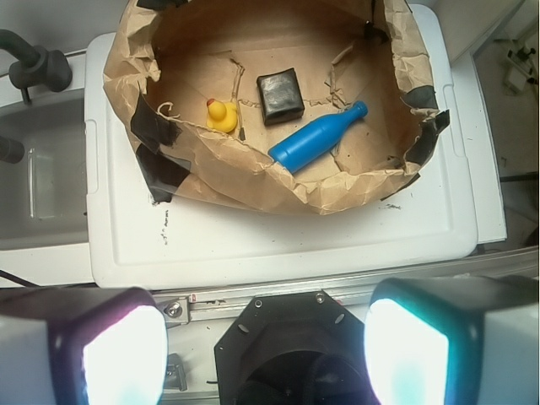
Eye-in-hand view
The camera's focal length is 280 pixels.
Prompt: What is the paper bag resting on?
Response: The paper bag is on a white plastic surface.

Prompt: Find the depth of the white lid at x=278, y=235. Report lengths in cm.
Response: About 29.2 centimetres from the camera.

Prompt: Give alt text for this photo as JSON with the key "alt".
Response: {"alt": "A paper bag holding several small objects on a white surface, seen from above a robot gripper"}

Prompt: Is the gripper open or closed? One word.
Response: Open

